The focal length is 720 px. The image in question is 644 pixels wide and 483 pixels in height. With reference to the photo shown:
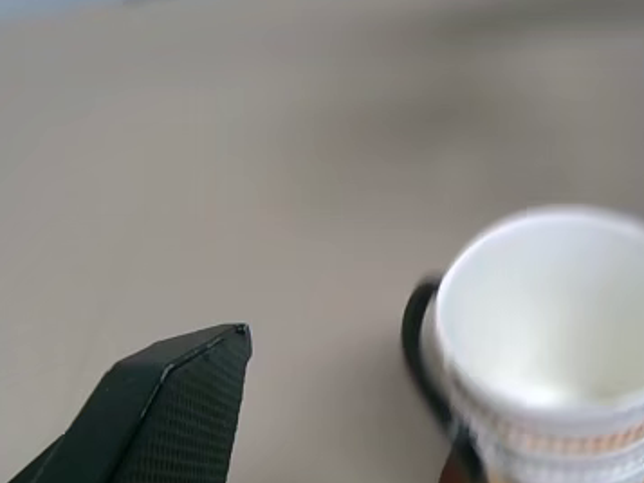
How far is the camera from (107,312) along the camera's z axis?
1.398 ft

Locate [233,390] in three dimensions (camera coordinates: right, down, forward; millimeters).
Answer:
(-12, 20, 98)

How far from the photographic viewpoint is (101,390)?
0.076 metres

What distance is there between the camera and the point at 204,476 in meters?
0.084

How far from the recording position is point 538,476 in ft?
0.630

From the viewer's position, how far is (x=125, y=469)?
6.5 cm

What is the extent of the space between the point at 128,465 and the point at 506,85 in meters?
0.455

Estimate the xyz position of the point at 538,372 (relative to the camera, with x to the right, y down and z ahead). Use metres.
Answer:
(0.078, 0.047, 0.247)

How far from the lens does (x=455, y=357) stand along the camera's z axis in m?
0.196

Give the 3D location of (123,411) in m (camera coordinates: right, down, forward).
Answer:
(-0.019, 0.017, 0.071)

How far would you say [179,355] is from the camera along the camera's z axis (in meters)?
0.082

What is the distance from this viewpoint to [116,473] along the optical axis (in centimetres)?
6.4

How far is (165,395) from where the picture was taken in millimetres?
74
